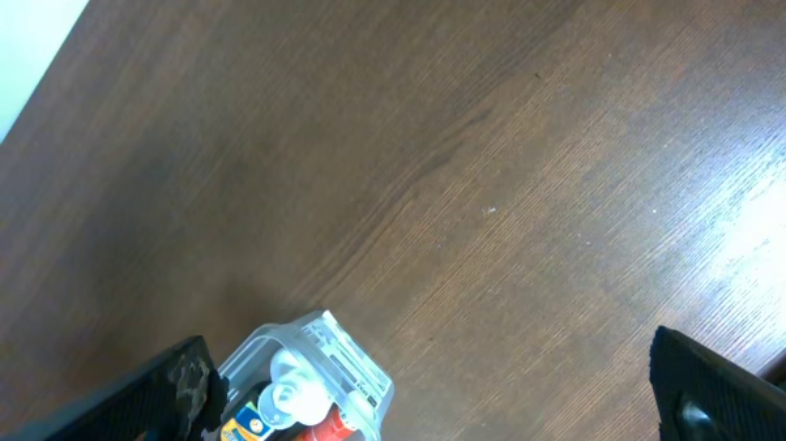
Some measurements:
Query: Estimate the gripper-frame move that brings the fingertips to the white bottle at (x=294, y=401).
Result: left: 101 millimetres, then down: 223 millimetres, then forward: 178 millimetres
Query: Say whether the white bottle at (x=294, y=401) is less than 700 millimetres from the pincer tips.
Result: yep
